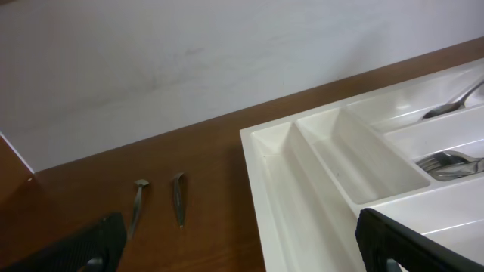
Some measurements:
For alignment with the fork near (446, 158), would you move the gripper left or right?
right
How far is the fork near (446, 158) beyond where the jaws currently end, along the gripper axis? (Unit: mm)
approximately 186 millimetres
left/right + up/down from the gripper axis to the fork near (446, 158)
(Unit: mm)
right 251 millimetres, down 83 millimetres
